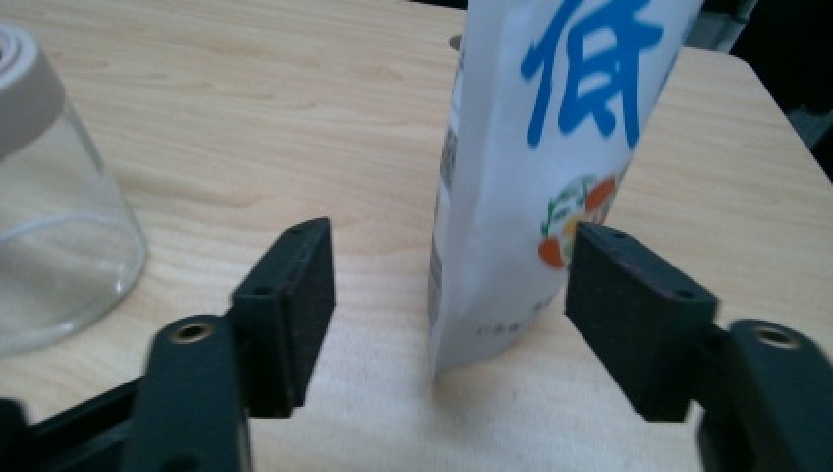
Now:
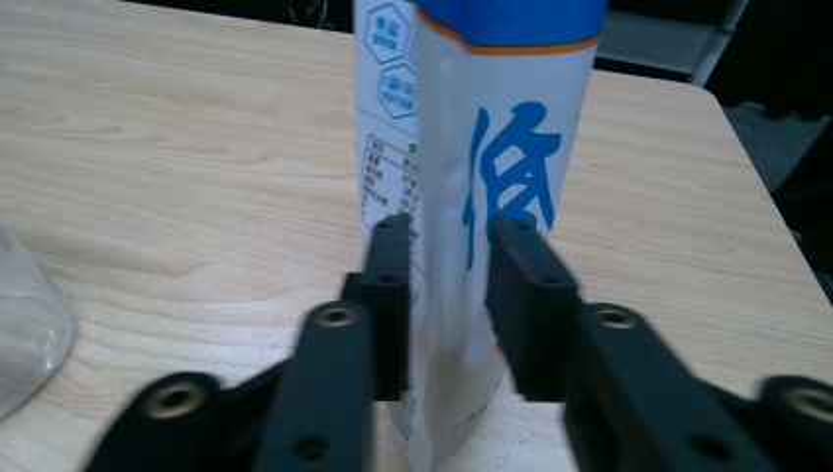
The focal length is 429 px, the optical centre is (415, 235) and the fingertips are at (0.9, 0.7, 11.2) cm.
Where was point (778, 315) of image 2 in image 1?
[829, 259]
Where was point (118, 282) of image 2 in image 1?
[182, 210]
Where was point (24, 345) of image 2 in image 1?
[100, 263]
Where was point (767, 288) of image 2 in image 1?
[815, 235]
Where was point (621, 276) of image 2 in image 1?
[672, 220]
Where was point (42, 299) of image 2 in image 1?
[116, 224]
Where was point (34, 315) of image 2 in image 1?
[107, 237]
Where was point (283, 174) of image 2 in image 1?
[332, 120]
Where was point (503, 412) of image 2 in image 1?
[559, 332]
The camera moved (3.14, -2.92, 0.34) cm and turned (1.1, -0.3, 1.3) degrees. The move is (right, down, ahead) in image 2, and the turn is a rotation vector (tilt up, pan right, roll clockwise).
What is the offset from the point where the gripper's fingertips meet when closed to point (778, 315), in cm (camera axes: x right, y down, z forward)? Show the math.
Same point in image 1: (829, 259)
Lens distortion: small
Without the rotation = (829, 259) rotated by (-1.1, 0.3, -1.3) degrees = (834, 258)
Parallax in y = 258 − 315 = -57 px
Pixels from centre = 258 − 235 = 23 px
Depth = (focal length × move down − pixels from centre × move ahead) ÷ parallax = (429 × (-2.92) − 23 × 0.34) ÷ (-57) = (-1252.68 − 7.82) ÷ (-57) = -1260.5 ÷ (-57) = 22.1 cm
Right of the camera ≈ 18.9 cm
Down from the camera ≈ 4.2 cm
Offset = (right, down, depth) − fingertips = (18.9, 4.2, 22.1) − (0.9, 0.7, 11.2) = (18.0, 3.5, 10.9) cm
Between the fingers? no
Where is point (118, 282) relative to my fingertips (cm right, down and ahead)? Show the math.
Same point in image 1: (182, 210)
Lens distortion: small
Without the rotation = (182, 210) rotated by (-1.1, 0.3, -1.3) degrees = (185, 224)
Parallax in x = 185 − 118 = 67 px
Pixels from centre = 185 − 415 = -230 px
Depth = (focal length × move right − pixels from centre × move ahead) ÷ parallax = (429 × 3.14 − (-230) × 0.34) ÷ 67 = (1347.06 − (-78.2)) ÷ 67 = 1425.26 ÷ 67 = 21.3 cm
Right of the camera ≈ -14.9 cm
Down from the camera ≈ 2.3 cm
Offset = (right, down, depth) − fingertips = (-14.9, 2.3, 21.3) − (0.9, 0.7, 11.2) = (-15.8, 1.6, 10.1) cm
Between the fingers? no
